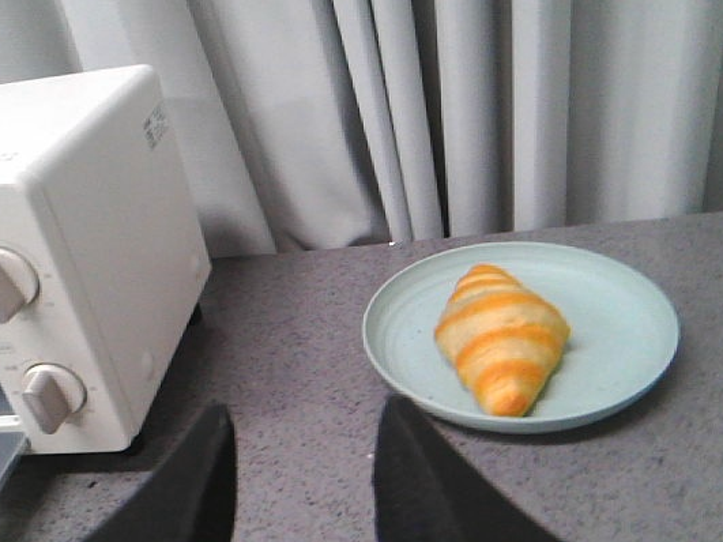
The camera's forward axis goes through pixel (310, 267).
Determine the 3D coordinates of the bread in the camera frame, defined as x right, y up, z backward, and express them in cm. [12.0, -4.3, -41.4]
